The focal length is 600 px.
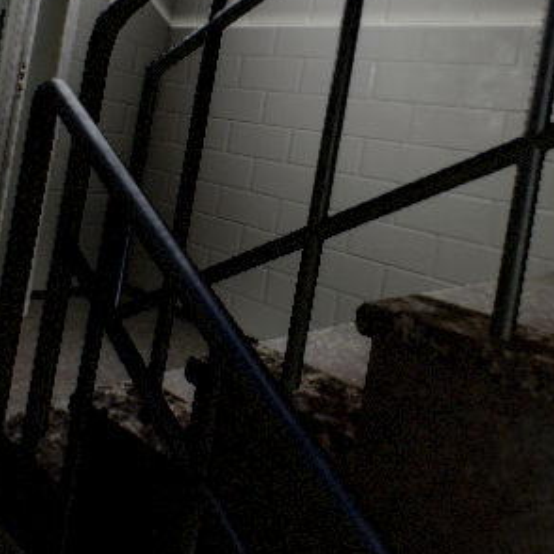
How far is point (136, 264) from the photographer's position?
3.50 meters

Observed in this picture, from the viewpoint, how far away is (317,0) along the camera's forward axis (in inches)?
103

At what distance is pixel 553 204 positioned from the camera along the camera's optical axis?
206cm

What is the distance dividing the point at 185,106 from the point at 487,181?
173 centimetres

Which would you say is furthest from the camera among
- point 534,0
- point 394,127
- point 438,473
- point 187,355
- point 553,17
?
point 187,355

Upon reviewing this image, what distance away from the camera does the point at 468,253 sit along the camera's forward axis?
2.27 m

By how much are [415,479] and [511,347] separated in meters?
0.20

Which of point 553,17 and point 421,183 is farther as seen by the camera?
point 421,183

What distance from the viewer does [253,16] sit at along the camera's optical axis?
2862mm

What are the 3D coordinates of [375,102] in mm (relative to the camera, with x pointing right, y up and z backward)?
(425, 748, -2462)

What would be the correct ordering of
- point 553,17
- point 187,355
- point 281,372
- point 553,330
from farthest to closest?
point 187,355, point 281,372, point 553,330, point 553,17

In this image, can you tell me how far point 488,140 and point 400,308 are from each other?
1.59 metres

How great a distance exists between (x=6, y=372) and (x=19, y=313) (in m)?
0.12

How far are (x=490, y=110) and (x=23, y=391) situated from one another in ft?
6.15

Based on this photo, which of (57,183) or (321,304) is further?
(57,183)

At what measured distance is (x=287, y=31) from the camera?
2.73 metres

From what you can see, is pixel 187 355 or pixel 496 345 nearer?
pixel 496 345

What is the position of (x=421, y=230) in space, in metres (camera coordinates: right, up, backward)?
(0.57, 0.20, -2.38)

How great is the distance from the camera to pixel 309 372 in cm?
106

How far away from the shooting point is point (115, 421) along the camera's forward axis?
3.86 feet

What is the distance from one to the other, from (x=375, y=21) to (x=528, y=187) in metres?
1.98

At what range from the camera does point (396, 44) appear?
7.80 feet

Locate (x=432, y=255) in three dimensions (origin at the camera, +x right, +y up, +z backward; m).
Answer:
(0.61, 0.10, -2.36)
